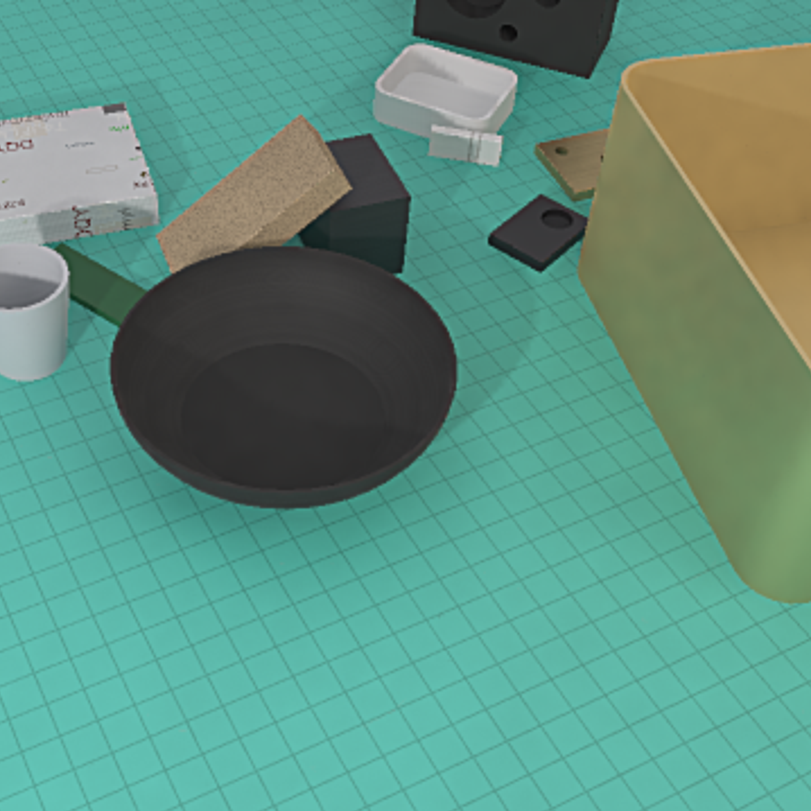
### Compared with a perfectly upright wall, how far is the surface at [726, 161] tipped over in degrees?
0

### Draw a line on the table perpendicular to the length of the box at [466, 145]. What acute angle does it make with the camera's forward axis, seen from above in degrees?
10

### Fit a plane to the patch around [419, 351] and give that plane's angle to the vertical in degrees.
37

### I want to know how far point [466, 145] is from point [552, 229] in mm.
100

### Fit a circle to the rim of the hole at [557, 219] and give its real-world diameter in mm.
22

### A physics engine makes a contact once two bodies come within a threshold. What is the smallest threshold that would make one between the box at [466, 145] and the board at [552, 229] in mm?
48

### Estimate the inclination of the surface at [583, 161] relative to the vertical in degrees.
90

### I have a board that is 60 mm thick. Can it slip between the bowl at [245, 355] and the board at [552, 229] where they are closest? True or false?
true

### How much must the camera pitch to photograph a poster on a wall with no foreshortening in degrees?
47

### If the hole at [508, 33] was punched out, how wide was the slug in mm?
15

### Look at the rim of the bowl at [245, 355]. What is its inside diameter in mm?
190

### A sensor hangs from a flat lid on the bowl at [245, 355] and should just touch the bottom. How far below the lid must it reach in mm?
46

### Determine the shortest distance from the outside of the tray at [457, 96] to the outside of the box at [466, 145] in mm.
7

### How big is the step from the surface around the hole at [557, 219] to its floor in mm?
5

